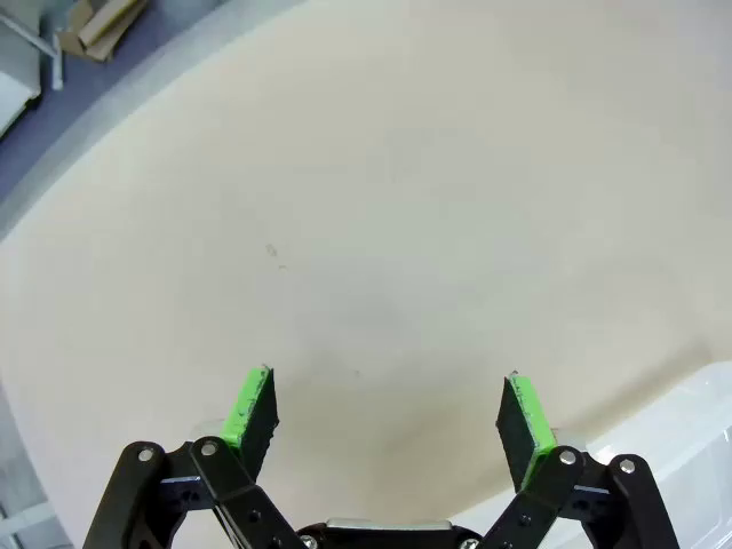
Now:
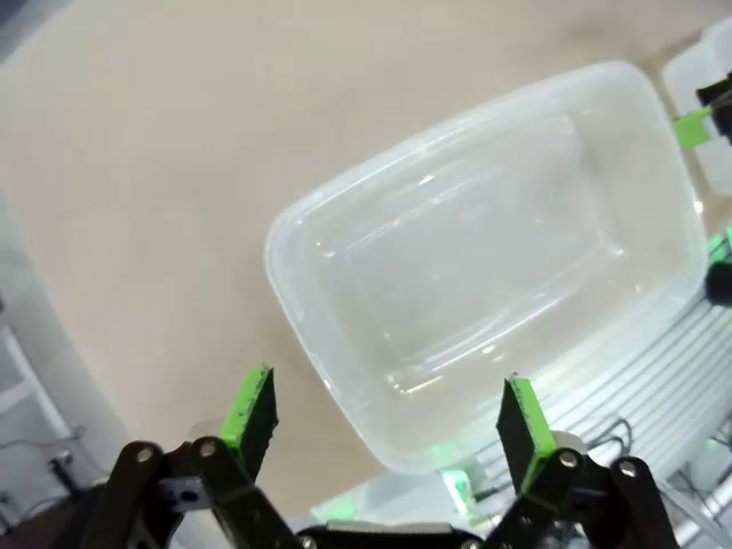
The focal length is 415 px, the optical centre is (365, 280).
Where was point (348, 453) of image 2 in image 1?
out of view
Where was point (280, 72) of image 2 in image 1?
[302, 333]
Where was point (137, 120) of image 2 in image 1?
[124, 371]
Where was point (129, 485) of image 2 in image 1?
on the gripper
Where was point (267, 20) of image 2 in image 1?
[280, 239]
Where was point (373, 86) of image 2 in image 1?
[442, 360]
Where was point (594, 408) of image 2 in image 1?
out of view
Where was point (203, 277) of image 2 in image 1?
out of view
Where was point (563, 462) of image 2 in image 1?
on the gripper
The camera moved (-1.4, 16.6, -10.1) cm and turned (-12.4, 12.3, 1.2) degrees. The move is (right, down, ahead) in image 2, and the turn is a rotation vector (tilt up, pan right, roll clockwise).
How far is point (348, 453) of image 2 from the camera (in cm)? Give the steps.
Same point in image 1: out of view, so can't triangulate
Depth by eye ≈ 38.1 cm
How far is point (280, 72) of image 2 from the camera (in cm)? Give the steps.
Same point in image 1: (302, 333)
Lens distortion: too large to triangulate
Depth by eye ≈ 33.4 cm
